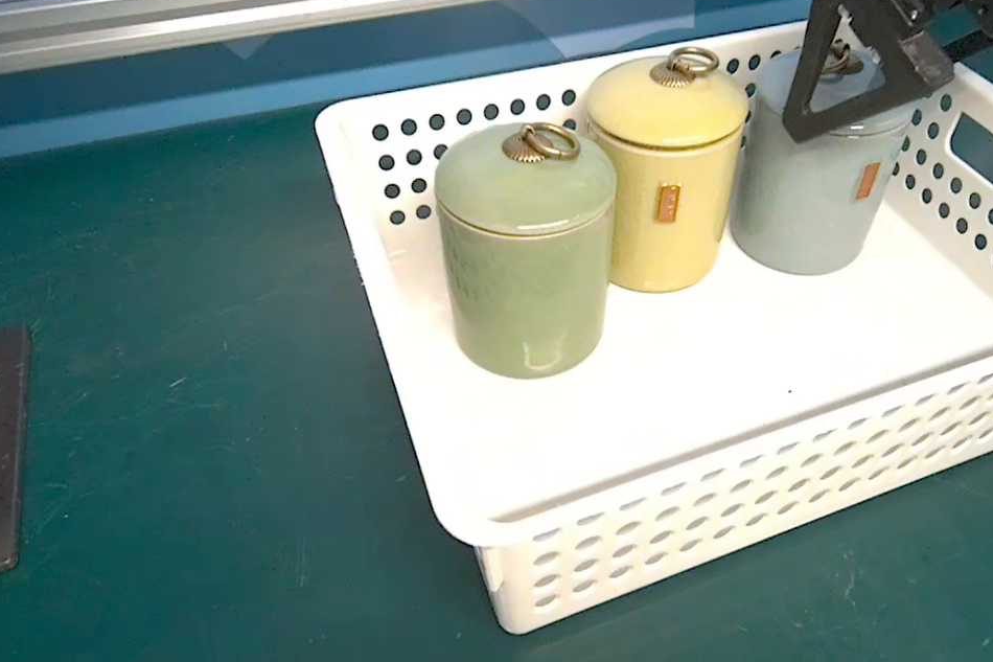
### Does the green canister at (x=523, y=184) exceed the width that fits between gripper fingers opened to 0.2 m?
A: Yes B: No
B

### To bring the white perforated basket at (x=766, y=393) to the green canister at (x=523, y=184), is the motion to the right or to the left in the image?
A: right B: left
B

### In the wrist camera's frame, what's the left/right, up/down and forward/back translation from the yellow canister at (x=669, y=110) to the green canister at (x=523, y=184)?
A: left by 0.06 m; up by 0.04 m; back by 0.03 m B: right by 0.06 m; up by 0.04 m; back by 0.03 m C: right by 0.06 m; down by 0.04 m; back by 0.03 m D: left by 0.06 m; down by 0.04 m; back by 0.03 m
D

### If the robot picked up the white perforated basket at (x=766, y=393), which way would it have to carry it in the image to reach the yellow canister at (x=669, y=110), down or up?
A: up B: down
A

